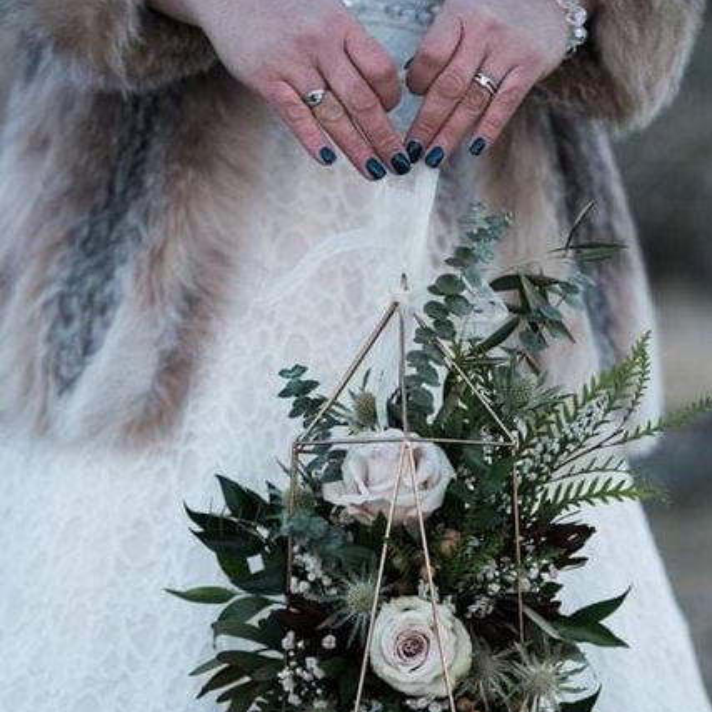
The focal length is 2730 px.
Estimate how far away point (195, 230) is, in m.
1.704
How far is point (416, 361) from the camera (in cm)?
151.4
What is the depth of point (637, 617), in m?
1.769
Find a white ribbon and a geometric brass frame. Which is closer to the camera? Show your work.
White ribbon: pixel (394, 267), depth ≈ 163.4 cm
Geometric brass frame: pixel (404, 476), depth ≈ 146.3 cm
Depths: 146.3 < 163.4
Answer: geometric brass frame
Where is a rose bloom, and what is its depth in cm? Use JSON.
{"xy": [382, 476], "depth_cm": 146.8}
